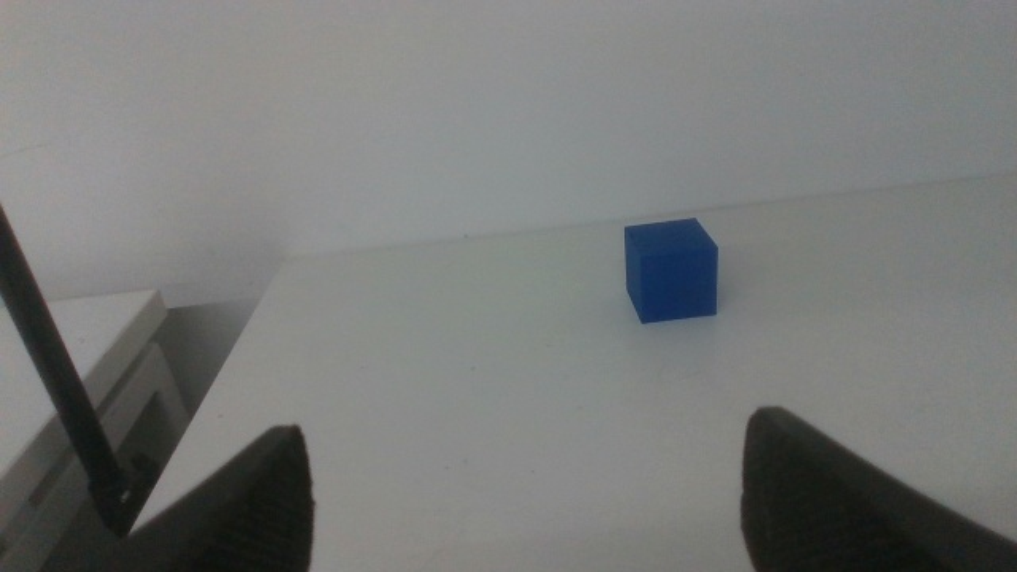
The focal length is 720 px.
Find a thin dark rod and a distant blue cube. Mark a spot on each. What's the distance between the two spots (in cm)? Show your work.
Thin dark rod: pixel (56, 374), depth ≈ 44.9 cm
Distant blue cube: pixel (668, 270), depth ≈ 46.6 cm
Gap across the image ≈ 39.0 cm
Depth gap = 46.6 - 44.9 = 1.7 cm
Straight-line distance = √(gap across the image² + depth gap²) = √(39.0² + 1.7²) = 39.0 cm
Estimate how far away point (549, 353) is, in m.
0.48
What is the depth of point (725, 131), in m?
0.61
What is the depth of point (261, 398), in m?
0.47
